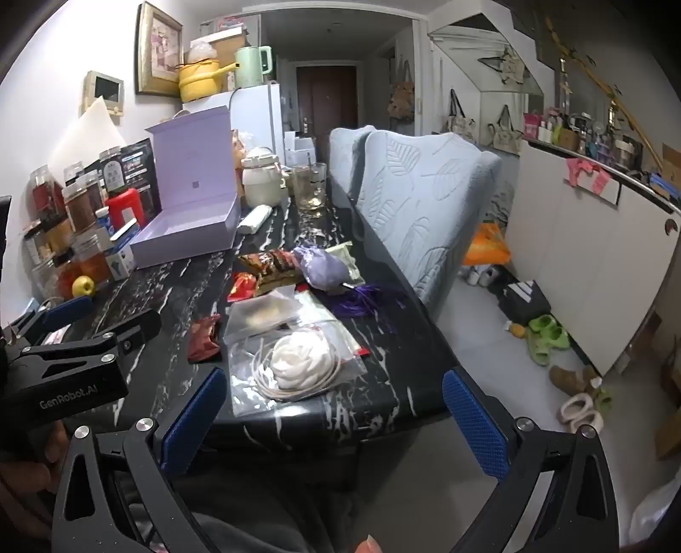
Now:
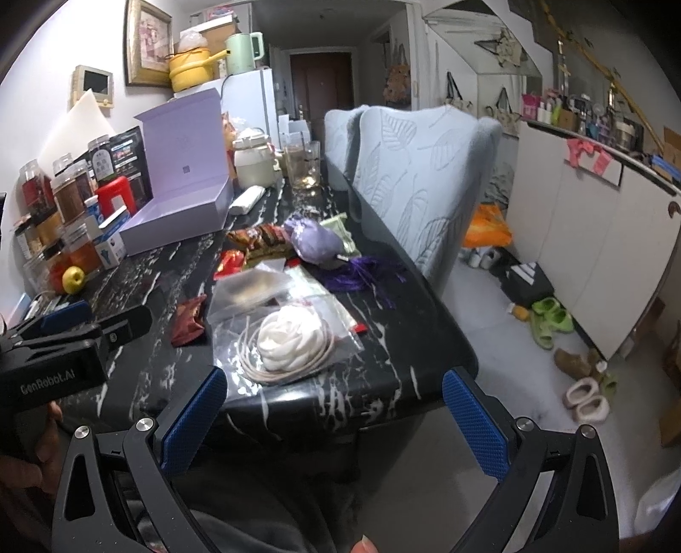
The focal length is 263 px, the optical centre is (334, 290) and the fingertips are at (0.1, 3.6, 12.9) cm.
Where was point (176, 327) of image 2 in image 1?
[192, 344]
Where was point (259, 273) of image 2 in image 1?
[273, 299]
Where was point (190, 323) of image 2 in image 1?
[205, 342]
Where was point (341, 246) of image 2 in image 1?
[347, 274]
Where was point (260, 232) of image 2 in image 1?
[271, 258]
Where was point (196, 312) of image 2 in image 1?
[212, 331]
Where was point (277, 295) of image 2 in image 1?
[288, 320]
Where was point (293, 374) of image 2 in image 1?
[304, 392]
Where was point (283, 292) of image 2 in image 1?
[294, 318]
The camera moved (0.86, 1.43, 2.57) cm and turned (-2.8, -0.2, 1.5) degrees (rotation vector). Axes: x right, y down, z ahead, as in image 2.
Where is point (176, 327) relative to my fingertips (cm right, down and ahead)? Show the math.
Match in image 1: (192, 344)
Lens distortion: too large to triangulate
Depth ≈ 24.0 cm
Right of the camera ≈ -16.7 cm
Down from the camera ≈ 3.9 cm
From the fingertips = (right, down, depth) − fingertips = (-16.7, 3.9, 24.0) − (0.1, 3.6, 12.9) = (-16.8, 0.3, 11.1) cm
If I closed now, would that point be between the fingertips? no
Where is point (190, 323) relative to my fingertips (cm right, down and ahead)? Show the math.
Match in image 1: (205, 342)
Lens distortion: too large to triangulate
Depth ≈ 23.9 cm
Right of the camera ≈ -14.9 cm
Down from the camera ≈ 3.4 cm
From the fingertips = (right, down, depth) − fingertips = (-14.9, 3.4, 23.9) − (0.1, 3.6, 12.9) = (-15.0, -0.2, 11.0) cm
If I closed now, would that point be between the fingertips? no
